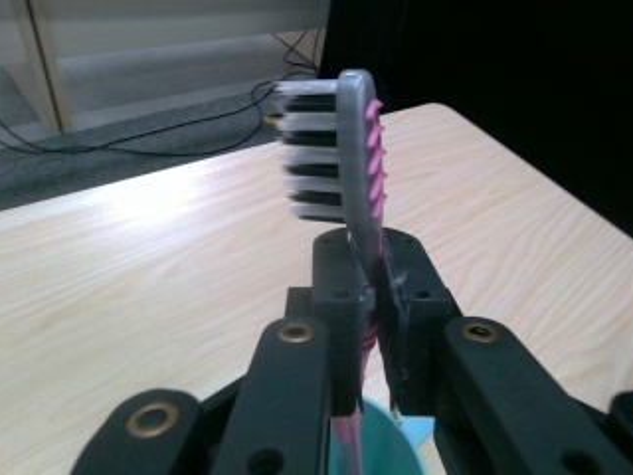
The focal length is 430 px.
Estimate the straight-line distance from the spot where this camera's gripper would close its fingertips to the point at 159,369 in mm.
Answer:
207

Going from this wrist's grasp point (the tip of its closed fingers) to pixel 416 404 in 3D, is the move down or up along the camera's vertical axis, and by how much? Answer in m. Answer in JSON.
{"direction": "down", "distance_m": 0.026}

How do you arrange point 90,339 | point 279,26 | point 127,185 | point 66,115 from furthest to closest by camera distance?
1. point 279,26
2. point 66,115
3. point 127,185
4. point 90,339

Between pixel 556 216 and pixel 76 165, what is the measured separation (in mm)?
1284

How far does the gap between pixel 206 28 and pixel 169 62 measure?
1.366ft

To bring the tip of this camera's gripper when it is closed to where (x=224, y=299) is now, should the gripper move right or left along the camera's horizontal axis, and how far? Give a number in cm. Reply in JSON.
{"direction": "left", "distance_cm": 7.9}

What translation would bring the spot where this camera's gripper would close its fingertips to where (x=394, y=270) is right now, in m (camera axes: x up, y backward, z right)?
(0.000, 0.023, 0.004)

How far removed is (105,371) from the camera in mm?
262

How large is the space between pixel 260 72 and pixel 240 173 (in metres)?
1.671

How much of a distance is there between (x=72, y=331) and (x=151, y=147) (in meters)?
1.259

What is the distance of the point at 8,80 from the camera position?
1.454 metres

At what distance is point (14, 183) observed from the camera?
1.178 metres

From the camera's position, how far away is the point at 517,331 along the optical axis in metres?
0.354

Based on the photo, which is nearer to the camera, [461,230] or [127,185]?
[127,185]

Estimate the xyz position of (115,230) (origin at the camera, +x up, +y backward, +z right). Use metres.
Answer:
(0.005, -0.336, -0.157)

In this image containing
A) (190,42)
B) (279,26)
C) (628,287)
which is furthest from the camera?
(279,26)

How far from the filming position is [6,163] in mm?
1223

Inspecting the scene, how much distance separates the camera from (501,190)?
0.495 metres

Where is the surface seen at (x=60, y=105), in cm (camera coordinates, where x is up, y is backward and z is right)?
(40.3, -131.0, -78.5)

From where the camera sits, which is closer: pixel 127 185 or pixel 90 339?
pixel 90 339

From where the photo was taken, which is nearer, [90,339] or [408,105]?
[90,339]

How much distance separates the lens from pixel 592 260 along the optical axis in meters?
0.444

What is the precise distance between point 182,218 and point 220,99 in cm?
147.7

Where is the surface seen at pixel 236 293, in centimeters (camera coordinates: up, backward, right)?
(-4.2, -32.1, -6.0)

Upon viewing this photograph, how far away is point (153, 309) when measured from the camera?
11.68 inches

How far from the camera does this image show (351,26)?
1352 mm
